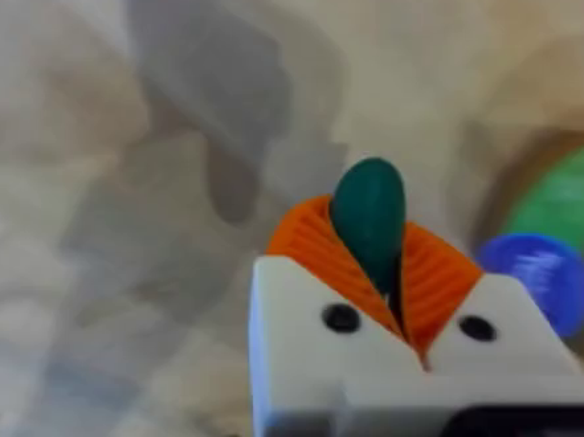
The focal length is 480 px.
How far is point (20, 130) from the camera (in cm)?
20.4
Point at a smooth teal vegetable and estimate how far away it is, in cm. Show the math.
Pixel: (371, 219)
Edges: (338, 237), (403, 237)
Size in pixels = 403 - 338 = 65 px
Real size ≈ 2.0 cm
Depth = focal length * real size / size in pixels = 480 * 2.0 / 65 = 14.8 cm
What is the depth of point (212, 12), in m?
0.21
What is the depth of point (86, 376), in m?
0.27
